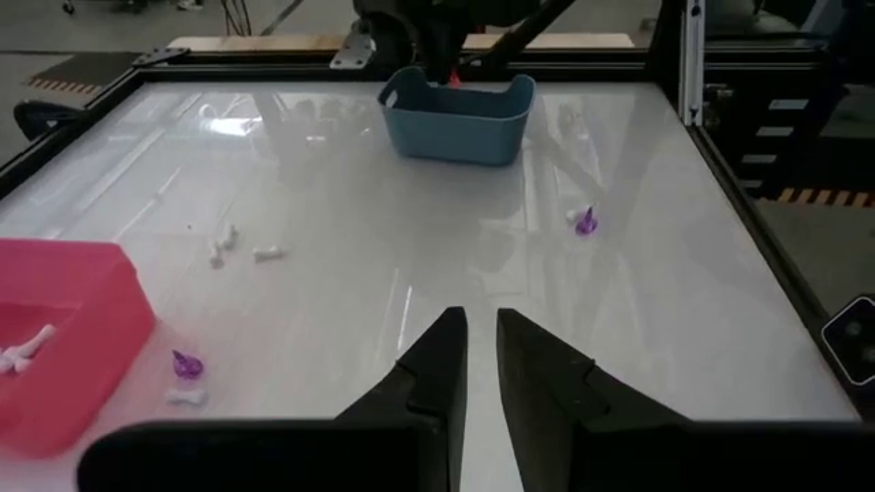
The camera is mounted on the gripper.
(1) What left-right shift would put the TCP in line with the pink bin at column 71, row 289 in inches? Leave out the unit. Use signs: + is right.
Solution: -11
(2) Distance between end-effector fingertips and the grey-blue bin at column 451, row 123 in inches? Leave out the unit.
Solution: 13
(3) From where the fingers are now, what move reaches the small white bone at column 178, row 397? Give all three directions. Answer in inches. Leave out the unit. Count right and down and forward as positive.
Solution: [-7, 5, 5]
(4) Give me the range from the camera to the pink bin at column 71, row 289. Answer in inches. Leave out the unit.
Solution: 13
